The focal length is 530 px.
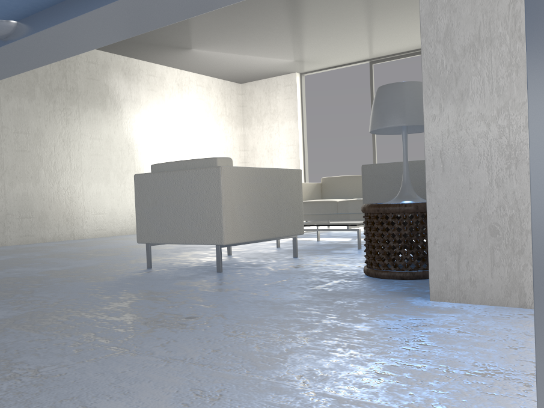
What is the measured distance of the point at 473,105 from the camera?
5.96ft

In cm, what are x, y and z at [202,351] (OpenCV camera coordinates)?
(-18, 39, 140)

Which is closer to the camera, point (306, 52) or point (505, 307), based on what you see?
point (505, 307)

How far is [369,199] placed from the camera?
3269mm

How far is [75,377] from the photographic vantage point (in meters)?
1.24

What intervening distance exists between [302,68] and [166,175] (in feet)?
19.3

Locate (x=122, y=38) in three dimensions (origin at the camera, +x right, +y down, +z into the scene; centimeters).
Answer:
(-29, -32, 106)

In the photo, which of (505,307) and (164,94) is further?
(164,94)

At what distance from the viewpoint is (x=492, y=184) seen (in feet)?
5.85

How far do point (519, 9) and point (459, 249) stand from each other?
0.81 m

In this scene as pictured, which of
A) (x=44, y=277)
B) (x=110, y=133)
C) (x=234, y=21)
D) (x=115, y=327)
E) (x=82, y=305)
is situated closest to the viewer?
(x=115, y=327)

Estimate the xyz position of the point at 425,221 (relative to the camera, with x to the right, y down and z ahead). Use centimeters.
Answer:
(71, 8, 243)

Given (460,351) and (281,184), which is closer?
(460,351)

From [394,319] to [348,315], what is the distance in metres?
0.16

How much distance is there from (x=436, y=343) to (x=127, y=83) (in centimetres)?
698

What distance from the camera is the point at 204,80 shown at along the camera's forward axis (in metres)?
8.82

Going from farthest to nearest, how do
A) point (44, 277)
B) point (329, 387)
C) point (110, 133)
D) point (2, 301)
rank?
point (110, 133) → point (44, 277) → point (2, 301) → point (329, 387)

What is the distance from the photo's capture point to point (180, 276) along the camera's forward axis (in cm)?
289

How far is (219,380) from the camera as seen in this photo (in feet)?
3.83

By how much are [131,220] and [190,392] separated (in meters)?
6.70

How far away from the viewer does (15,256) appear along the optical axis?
4627 millimetres

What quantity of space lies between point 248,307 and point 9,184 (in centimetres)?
519

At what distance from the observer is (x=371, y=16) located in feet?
20.5
